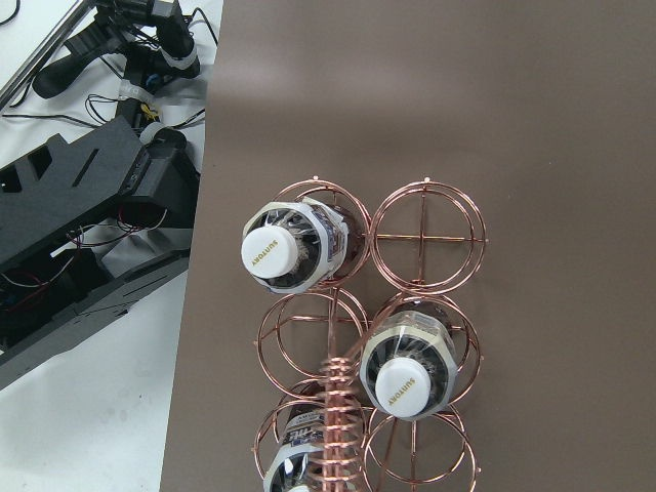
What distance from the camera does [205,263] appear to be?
0.502 m

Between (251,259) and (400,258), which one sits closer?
(251,259)

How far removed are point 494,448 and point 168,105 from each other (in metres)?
0.550

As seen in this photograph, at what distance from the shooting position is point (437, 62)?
469 mm

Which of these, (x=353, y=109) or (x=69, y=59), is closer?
(x=353, y=109)

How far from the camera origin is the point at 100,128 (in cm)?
52.3

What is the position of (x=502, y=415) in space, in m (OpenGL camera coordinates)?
(0.171, -0.163, -0.467)

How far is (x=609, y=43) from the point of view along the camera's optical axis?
44.7 cm

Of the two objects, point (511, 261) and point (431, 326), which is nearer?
point (431, 326)

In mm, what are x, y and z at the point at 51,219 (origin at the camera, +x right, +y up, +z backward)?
(-268, 28, -461)

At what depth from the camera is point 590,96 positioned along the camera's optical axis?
450mm

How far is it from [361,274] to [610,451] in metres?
0.291

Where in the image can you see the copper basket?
[424, 239]

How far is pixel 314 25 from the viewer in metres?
0.485

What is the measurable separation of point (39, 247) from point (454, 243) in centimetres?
40.0

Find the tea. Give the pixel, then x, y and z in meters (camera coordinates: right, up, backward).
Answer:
(401,378), at (0.044, -0.078, -0.288)

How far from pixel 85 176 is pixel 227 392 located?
26.5 centimetres

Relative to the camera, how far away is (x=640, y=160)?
44.5 cm

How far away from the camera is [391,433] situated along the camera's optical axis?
47.9cm
